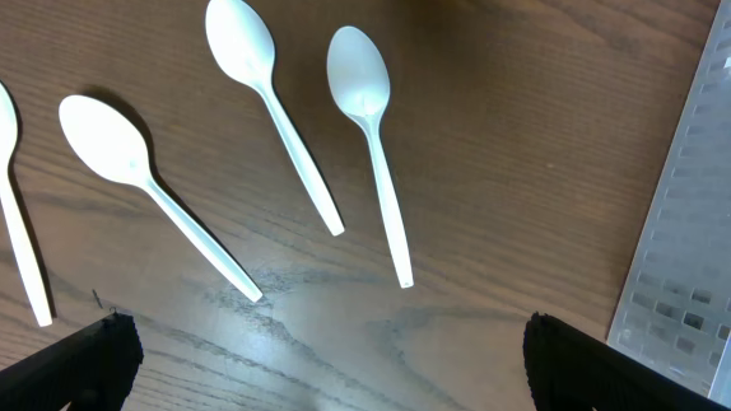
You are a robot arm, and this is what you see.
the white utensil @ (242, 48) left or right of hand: left
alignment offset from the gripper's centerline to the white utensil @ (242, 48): left: 52 millimeters, up: 39 millimeters
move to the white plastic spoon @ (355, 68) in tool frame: right: 19 millimeters, up: 28 millimeters, forward: 196 millimeters
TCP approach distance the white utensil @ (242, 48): 198 millimeters
